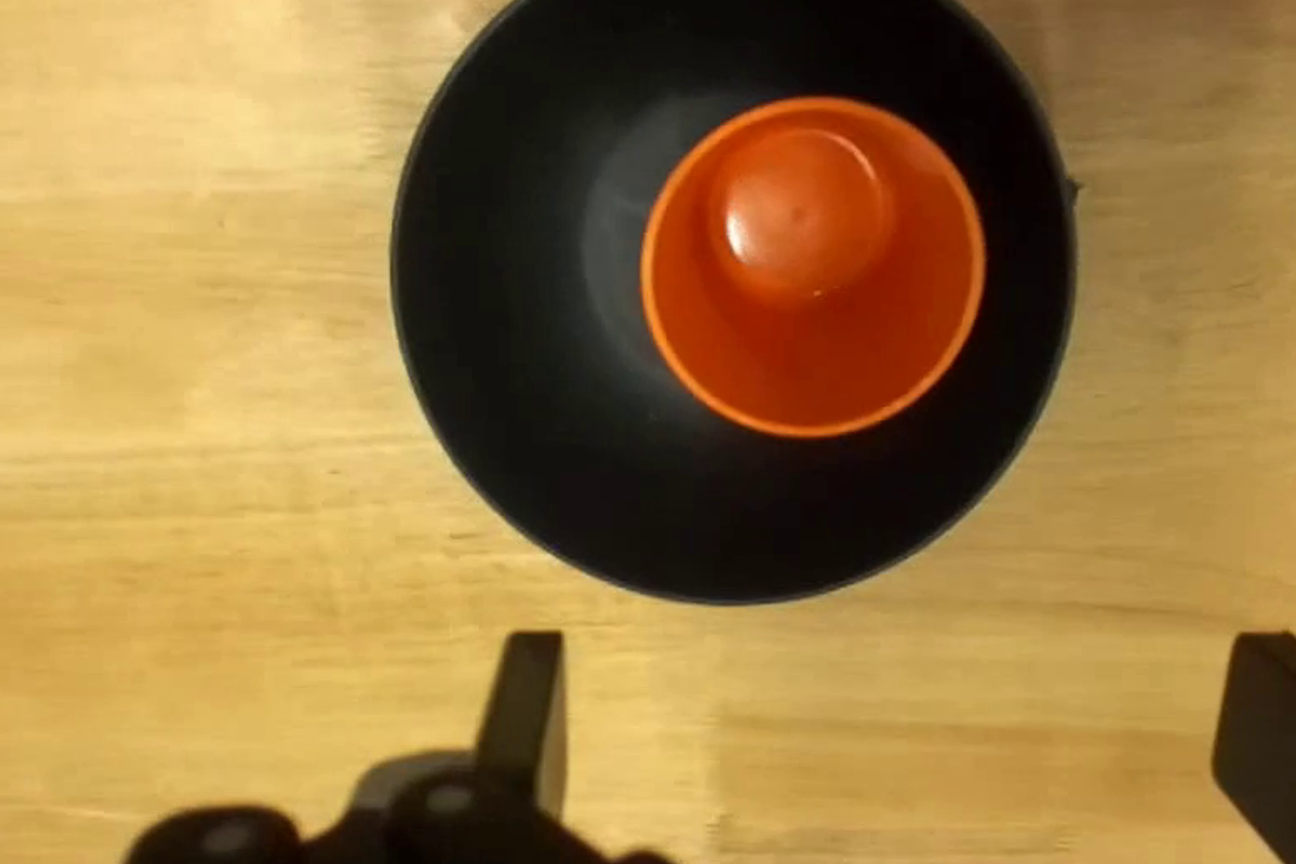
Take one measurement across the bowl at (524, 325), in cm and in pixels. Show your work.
Actual size: about 17.7 cm
Opposite edges: (390, 272), (1075, 272)
Apparent size = 1075 - 390 = 685 px
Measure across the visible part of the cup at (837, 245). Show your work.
Actual size: about 9.0 cm
Opposite edges: (683, 381), (943, 153)
Apparent size = sqrt((943 - 683)^2 + (381 - 153)^2) = 346 px
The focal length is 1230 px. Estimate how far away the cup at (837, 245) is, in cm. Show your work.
Distance from the camera = focal length * actual size / apparent size = 1230 * 9.0 / 346 = 32.0 cm
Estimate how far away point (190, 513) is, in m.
0.442
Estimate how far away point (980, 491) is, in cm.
33.2
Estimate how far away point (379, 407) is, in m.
0.416
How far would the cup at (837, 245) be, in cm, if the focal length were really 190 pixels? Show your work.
Distance from the camera = focal length * actual size / apparent size = 190 * 9.0 / 346 = 4.9 cm
